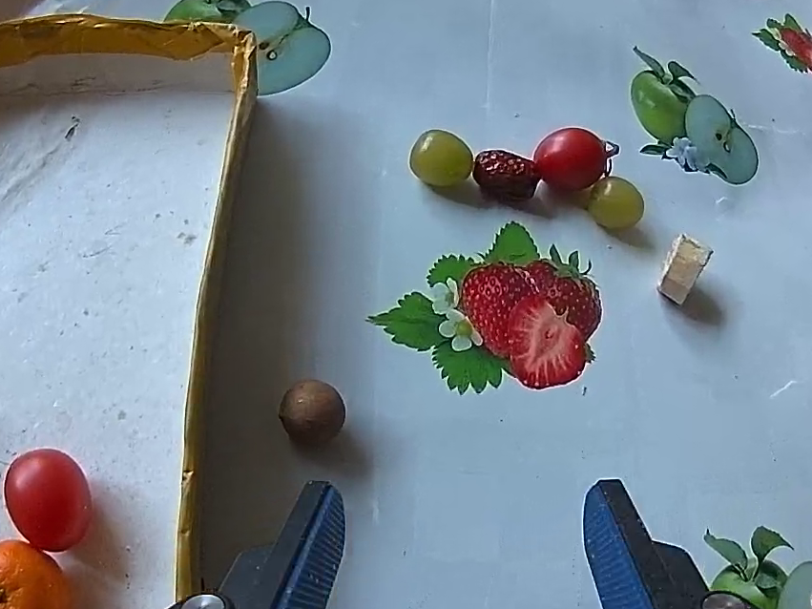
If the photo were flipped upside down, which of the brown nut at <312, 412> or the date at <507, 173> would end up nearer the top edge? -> the brown nut
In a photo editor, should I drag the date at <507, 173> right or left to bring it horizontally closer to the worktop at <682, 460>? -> right
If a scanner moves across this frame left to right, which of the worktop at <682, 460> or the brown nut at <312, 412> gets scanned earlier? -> the brown nut
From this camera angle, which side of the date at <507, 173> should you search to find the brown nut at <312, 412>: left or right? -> left
